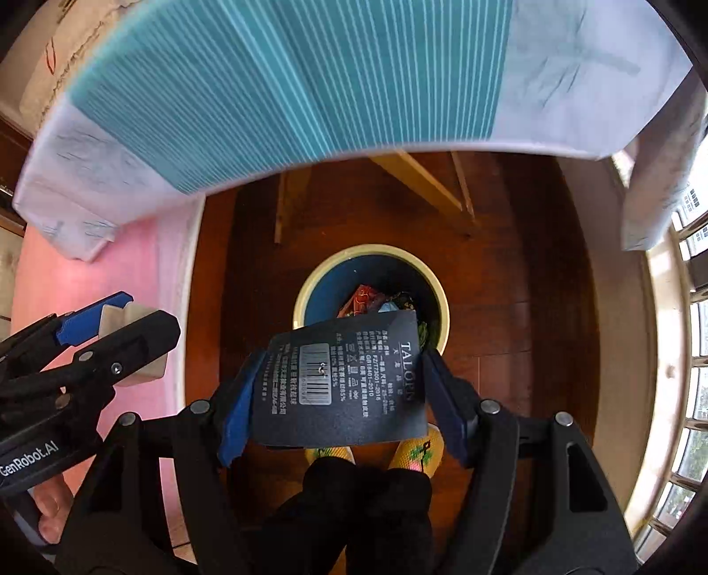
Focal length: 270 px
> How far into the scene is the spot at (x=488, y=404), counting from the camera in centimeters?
7.2 centimeters
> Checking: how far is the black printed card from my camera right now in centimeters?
10.0 centimeters
